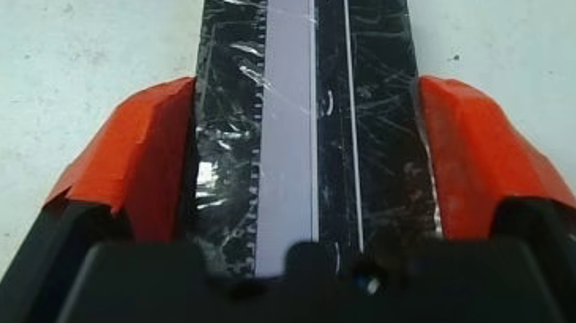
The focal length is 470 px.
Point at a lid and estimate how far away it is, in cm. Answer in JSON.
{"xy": [305, 122], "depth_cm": 11.2}
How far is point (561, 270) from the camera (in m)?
0.070
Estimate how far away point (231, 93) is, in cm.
11.6
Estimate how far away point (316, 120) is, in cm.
11.2
